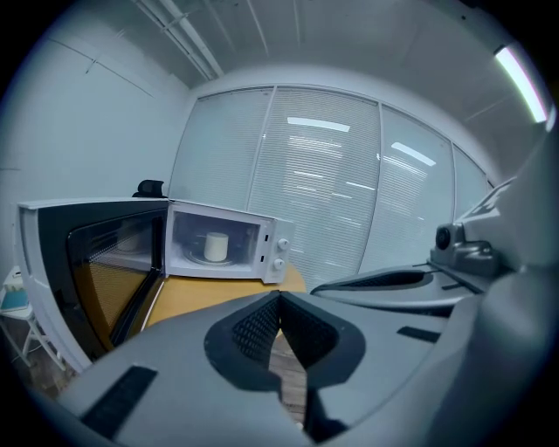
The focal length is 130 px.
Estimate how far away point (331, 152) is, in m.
1.04
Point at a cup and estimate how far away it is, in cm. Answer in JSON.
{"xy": [215, 246], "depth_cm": 45.1}
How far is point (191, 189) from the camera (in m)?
1.35
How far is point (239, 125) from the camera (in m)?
1.20
